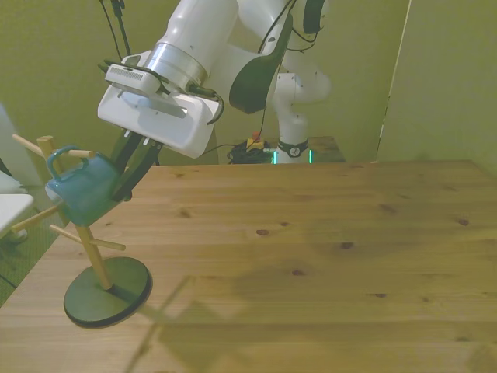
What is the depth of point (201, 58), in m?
0.43
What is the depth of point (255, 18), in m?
0.61
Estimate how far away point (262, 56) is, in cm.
51.4
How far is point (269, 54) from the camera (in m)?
0.53
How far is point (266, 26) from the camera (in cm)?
59.6
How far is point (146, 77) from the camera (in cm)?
44.5
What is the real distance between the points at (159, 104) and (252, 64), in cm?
16.8
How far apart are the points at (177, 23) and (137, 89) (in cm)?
10.8
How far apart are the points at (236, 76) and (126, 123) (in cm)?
18.7
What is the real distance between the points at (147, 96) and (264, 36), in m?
0.30
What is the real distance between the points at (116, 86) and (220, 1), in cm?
19.8
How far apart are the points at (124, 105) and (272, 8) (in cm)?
34.4
